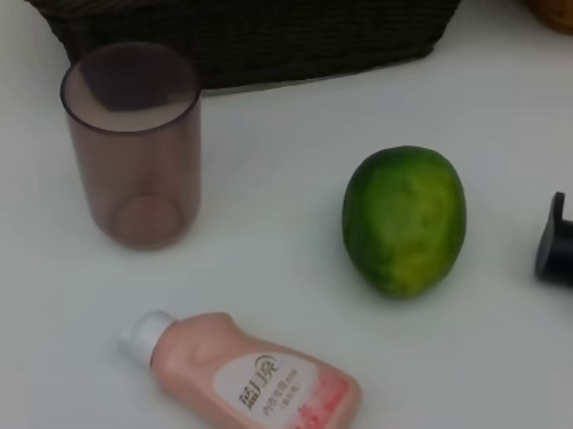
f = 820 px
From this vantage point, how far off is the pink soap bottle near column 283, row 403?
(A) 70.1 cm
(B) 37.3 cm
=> (B) 37.3 cm
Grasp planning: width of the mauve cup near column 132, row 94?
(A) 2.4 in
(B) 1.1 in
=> (A) 2.4 in
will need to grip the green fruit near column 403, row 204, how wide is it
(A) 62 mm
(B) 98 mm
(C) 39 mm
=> (A) 62 mm
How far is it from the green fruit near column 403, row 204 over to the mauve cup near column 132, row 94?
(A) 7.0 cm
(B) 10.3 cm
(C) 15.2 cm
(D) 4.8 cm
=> (C) 15.2 cm
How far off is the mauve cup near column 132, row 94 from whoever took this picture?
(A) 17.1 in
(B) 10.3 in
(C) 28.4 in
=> (A) 17.1 in
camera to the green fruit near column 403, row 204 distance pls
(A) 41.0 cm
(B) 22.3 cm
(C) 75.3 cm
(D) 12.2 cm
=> (A) 41.0 cm
